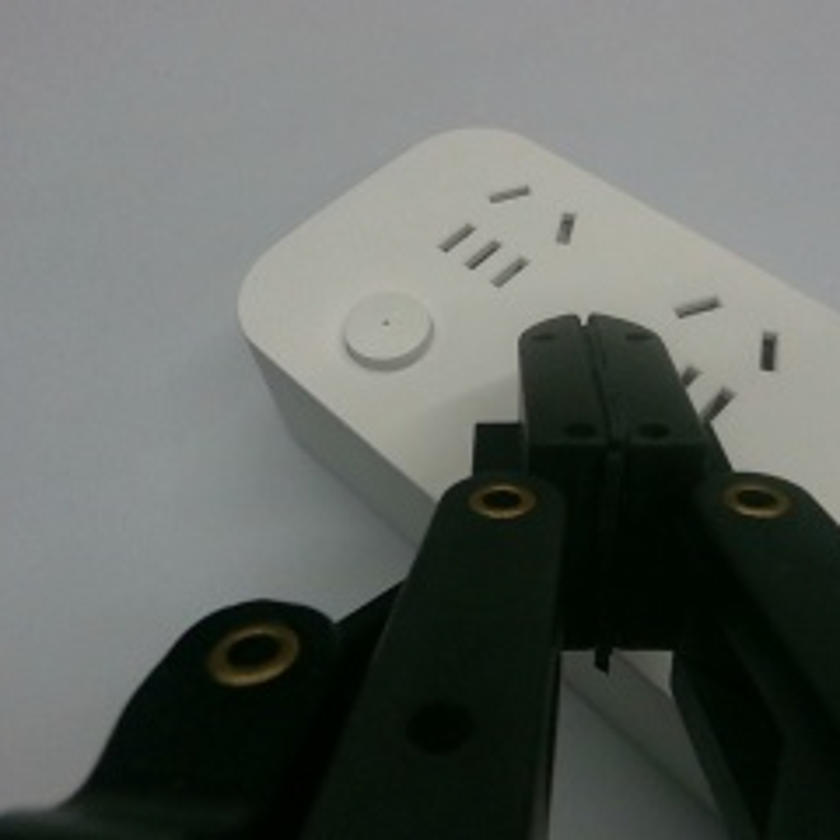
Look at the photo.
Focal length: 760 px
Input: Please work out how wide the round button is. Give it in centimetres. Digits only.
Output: 1.4
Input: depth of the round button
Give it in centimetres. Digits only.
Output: 12.2
